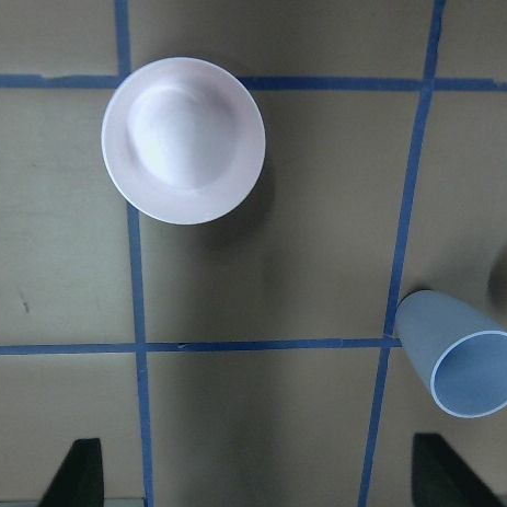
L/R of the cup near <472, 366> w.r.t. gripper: Right
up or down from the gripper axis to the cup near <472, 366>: Down
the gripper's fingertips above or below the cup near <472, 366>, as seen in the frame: Below
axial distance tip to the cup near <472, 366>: 10.6 inches
